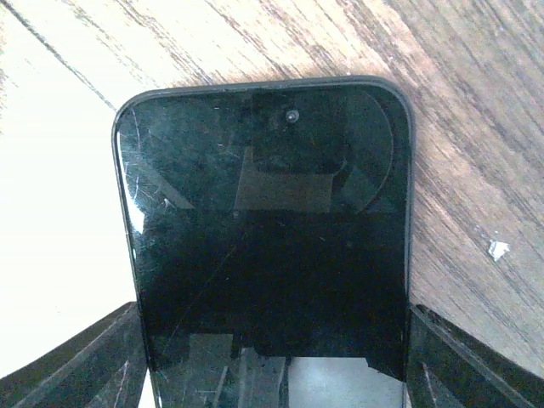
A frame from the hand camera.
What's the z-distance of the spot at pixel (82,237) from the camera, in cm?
Around 9.1 cm.
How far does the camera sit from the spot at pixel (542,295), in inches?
Around 3.7 in.
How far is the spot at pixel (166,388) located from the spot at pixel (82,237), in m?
Around 0.048 m.
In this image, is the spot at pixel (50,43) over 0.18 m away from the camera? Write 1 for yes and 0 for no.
0
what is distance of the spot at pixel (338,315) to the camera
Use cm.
Around 8.7 cm.
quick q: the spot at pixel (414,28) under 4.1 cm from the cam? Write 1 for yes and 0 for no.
0
